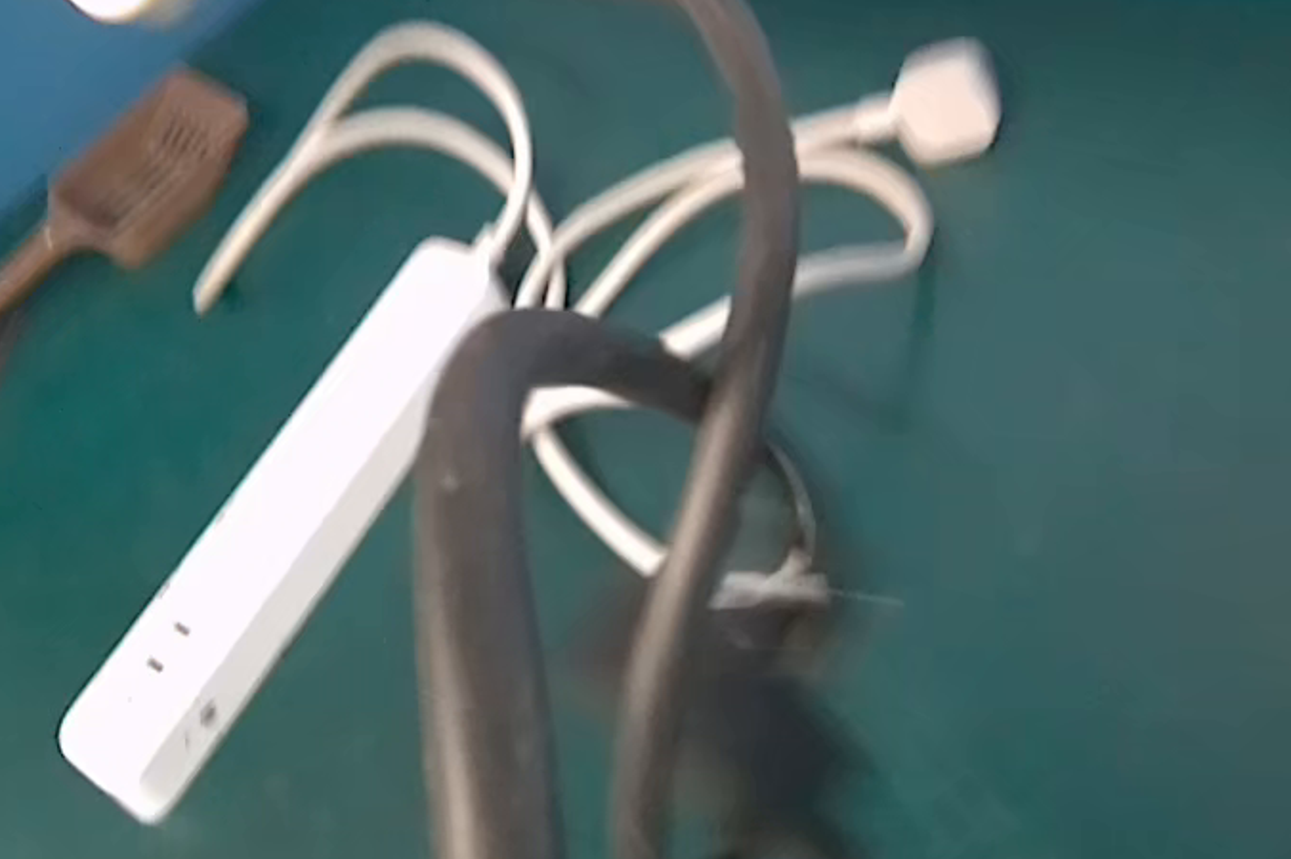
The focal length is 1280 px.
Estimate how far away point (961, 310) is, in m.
0.462
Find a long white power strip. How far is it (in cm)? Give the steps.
Location: (155, 712)
Edges: (99, 786), (490, 265)
Size in the image = √((490 - 99)² + (786 - 265)²) = 651 px
Physical size ≈ 23.3 cm
Depth = focal length × physical size / size in the image = 1280 × 23.3 / 651 = 45.8 cm
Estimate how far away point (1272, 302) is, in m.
0.419
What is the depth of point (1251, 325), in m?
0.417
